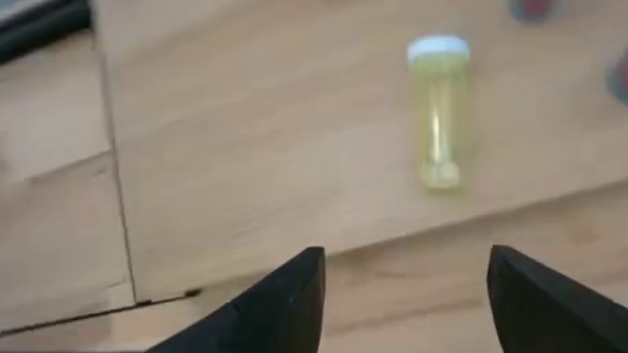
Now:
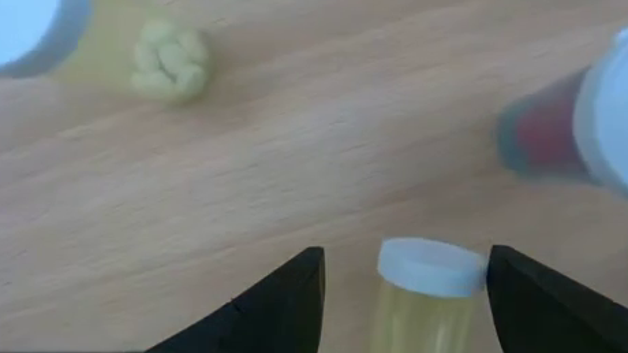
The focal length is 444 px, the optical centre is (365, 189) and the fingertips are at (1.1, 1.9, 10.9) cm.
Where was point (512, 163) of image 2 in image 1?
[515, 5]
